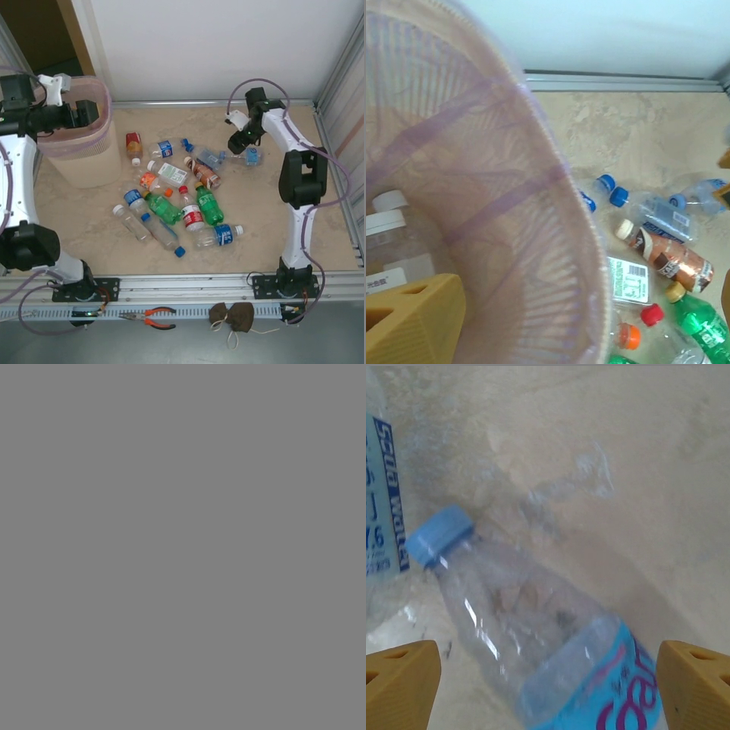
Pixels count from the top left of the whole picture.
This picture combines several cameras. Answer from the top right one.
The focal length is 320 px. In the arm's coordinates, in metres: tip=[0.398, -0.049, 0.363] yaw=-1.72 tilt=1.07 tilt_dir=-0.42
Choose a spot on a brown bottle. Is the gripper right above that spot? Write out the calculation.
Brown bottle: pixel (671, 256)
Where the gripper would land: (459, 340)
Gap right in the image ~ 0.283 m
Gap up in the image ~ 0.120 m
Image right, in the arm's axes = (cos(yaw), sin(yaw)) = (cos(-1.72), sin(-1.72)) = (-0.149, -0.989)
Image up, in the arm's axes = (-sin(yaw), cos(yaw)) = (0.989, -0.149)
Move = gap right * image right + gap up * image up = 0.283 * (-0.149, -0.989) + 0.120 * (0.989, -0.149) = (0.077, -0.298) m
New position = tip + move = (0.398, -0.049) + (0.077, -0.298) = (0.475, -0.347) m
Distance to move = sqrt(0.077**2 + (-0.298)**2) = 0.308 m
Lined up (within 0.02 m)? 0.308 >= 0.02, so no
